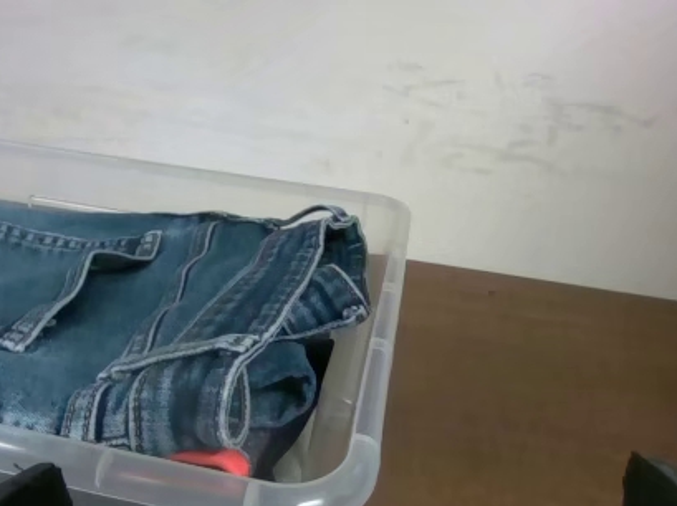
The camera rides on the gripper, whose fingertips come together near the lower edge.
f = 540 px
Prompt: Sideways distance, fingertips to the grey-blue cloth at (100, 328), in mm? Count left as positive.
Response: +104

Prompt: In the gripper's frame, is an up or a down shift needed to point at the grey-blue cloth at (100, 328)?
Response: down

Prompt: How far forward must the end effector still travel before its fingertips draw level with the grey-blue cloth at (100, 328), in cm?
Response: 14.5

